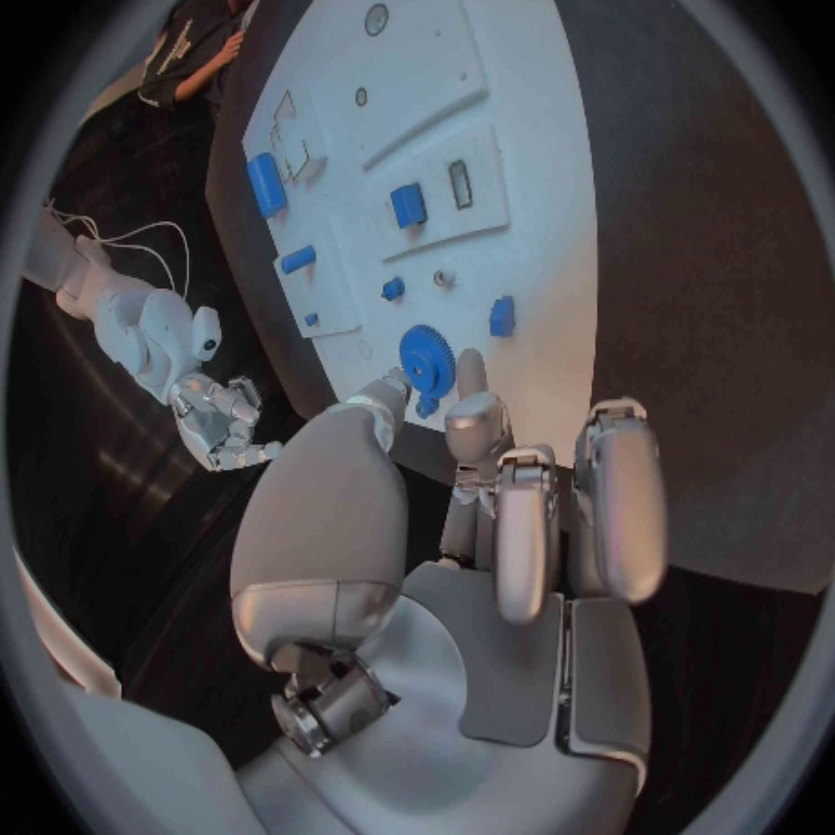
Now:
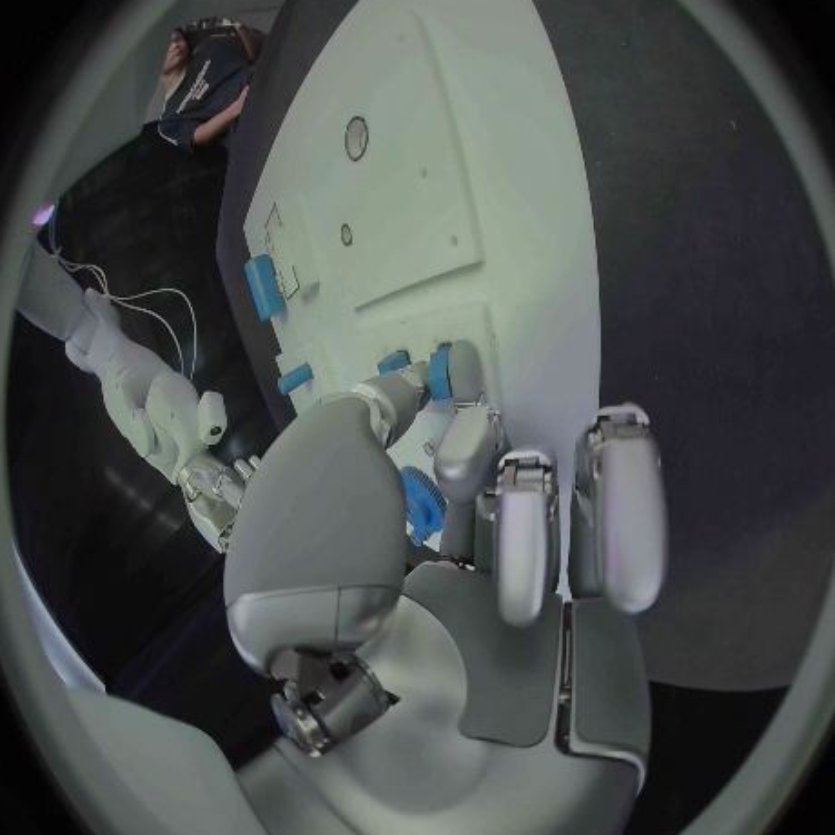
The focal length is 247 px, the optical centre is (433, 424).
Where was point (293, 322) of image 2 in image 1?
[295, 211]
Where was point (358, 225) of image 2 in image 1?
[374, 86]
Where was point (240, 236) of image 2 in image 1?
[238, 151]
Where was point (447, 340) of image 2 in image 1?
[458, 160]
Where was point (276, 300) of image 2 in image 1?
[278, 192]
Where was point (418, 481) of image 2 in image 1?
[430, 337]
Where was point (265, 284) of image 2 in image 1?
[268, 177]
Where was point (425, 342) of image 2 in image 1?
[437, 169]
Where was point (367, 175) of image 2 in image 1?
[385, 45]
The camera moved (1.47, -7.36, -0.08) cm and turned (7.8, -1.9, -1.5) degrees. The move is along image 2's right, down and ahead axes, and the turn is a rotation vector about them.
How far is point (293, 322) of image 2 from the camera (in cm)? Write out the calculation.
Same point in image 1: (295, 211)
Lens distortion: too large to triangulate
Depth ≈ 25.5 cm
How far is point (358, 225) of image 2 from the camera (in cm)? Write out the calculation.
Same point in image 1: (374, 86)
Lens distortion: too large to triangulate
Depth ≈ 13.2 cm
